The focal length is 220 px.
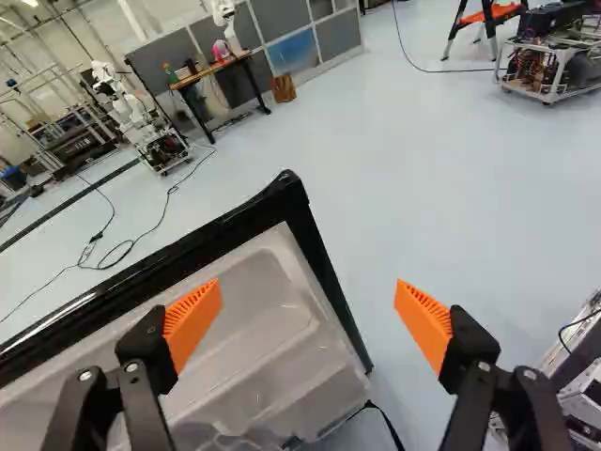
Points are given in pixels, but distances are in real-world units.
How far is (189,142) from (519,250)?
3.830 meters

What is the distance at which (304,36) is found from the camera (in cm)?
320.8

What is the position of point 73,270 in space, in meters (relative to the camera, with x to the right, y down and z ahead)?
(-2.041, 0.301, 1.887)

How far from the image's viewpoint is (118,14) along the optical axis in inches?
138.59

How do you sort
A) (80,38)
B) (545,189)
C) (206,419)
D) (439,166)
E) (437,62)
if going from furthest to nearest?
(80,38)
(437,62)
(439,166)
(545,189)
(206,419)

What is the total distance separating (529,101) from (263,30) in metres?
3.157

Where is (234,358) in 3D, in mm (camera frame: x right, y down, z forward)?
(-103, 167, 303)

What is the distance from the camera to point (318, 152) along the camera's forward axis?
199.1 centimetres

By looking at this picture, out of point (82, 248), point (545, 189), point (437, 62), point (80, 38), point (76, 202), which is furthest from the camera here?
point (80, 38)

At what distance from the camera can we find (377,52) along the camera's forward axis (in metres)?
3.600

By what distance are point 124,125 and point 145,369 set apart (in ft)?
10.363

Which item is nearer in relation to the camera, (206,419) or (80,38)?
(206,419)

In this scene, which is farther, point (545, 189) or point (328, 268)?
point (545, 189)

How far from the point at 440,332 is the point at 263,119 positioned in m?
3.425

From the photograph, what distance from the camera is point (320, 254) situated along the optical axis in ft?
0.934

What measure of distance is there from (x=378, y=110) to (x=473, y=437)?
2578 millimetres

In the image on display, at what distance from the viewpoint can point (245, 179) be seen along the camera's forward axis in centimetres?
205.3

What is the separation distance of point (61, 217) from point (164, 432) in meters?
4.259

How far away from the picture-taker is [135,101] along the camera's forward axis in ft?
7.437

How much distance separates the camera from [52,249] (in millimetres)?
2293

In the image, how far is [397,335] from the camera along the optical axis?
0.840 m

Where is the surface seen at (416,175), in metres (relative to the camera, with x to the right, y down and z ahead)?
(0.685, -0.386, 1.437)
